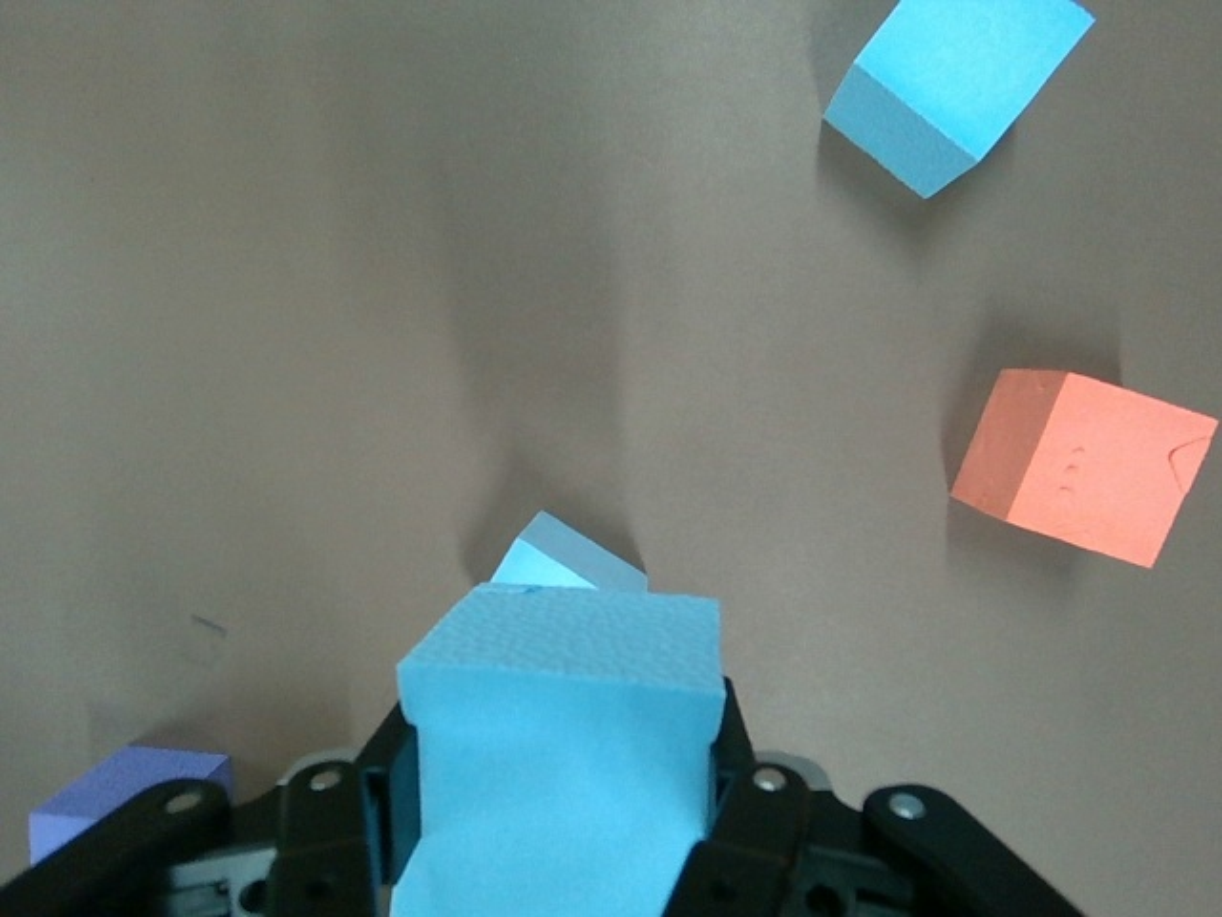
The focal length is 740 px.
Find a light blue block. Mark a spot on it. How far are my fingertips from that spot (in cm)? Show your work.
Where the fingertips would meet: at (570, 746), depth ≈ 16.4 cm
Light blue block: at (562, 707), depth ≈ 12.7 cm
Ahead = object depth - fingertip depth = 12.7 - 16.4 = -3.7 cm
Right of the fingertips ≈ 0.1 cm
Down from the fingertips ≈ -2.1 cm
Total distance = √(ahead² + right² + down²) = √((-3.7)² + 0.1² + (-2.1)²) = 4.3 cm
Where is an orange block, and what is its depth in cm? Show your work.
Position in the image: (1079, 459)
Edge pixels: (1057, 537), (1109, 385)
Span in pixels = √((1109 - 1057)² + (537 - 385)²) = 161 px
Real span ≈ 6.1 cm
Distance from the camera = focal length × real span / span in pixels = 740 × 6.1 / 161 = 28.0 cm
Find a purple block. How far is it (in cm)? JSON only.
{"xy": [134, 768], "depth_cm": 37.0}
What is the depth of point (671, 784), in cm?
12.8
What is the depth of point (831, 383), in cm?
34.2
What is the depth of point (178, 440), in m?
0.366
